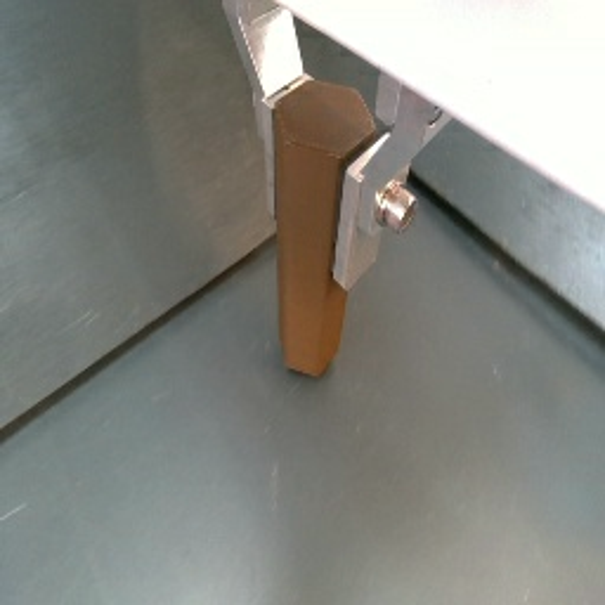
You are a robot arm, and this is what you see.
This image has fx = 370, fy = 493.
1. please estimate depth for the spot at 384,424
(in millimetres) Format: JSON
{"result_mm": 183}
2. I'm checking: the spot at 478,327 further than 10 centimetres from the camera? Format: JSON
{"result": true}
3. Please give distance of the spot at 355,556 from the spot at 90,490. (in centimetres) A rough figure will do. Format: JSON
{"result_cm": 12}
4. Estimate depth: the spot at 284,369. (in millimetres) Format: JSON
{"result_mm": 197}
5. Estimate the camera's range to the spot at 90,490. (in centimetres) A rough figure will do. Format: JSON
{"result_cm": 17}
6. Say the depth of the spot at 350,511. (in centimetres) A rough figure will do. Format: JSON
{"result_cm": 16}
